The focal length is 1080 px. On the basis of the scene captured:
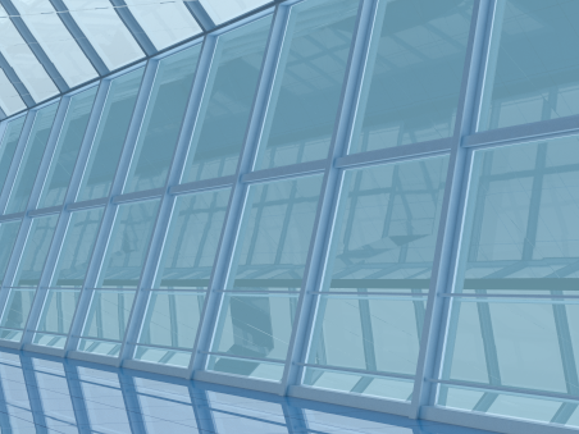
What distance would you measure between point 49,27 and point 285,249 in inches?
1108

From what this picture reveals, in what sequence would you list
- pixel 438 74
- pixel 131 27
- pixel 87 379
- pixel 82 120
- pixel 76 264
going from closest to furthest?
pixel 87 379, pixel 131 27, pixel 76 264, pixel 82 120, pixel 438 74

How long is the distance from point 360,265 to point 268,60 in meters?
29.8

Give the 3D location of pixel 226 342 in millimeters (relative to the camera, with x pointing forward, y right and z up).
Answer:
(37489, -2127, -3888)

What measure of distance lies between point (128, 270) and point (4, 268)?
453 centimetres

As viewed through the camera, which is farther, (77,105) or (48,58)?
(77,105)

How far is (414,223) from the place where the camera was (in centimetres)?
4574

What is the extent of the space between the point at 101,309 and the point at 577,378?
79.0 feet

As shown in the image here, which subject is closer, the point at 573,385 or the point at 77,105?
the point at 77,105

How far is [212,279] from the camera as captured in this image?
13139 millimetres

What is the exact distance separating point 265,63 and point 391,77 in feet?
110

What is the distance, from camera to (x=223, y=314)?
37438 millimetres

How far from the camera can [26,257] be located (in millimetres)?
36197

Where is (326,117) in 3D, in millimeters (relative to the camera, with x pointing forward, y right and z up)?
(43459, 1454, 3878)

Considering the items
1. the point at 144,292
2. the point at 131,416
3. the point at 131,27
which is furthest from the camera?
the point at 144,292

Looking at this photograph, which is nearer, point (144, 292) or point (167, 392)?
point (167, 392)

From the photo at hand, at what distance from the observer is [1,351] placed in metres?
17.5

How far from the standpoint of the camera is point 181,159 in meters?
15.2

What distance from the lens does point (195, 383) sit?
1241 cm

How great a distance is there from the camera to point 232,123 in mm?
40092

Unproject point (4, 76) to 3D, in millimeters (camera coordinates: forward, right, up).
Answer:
(16237, -4306, 2042)

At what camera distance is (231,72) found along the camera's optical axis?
41102 mm

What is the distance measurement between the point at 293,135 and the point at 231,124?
9.83ft
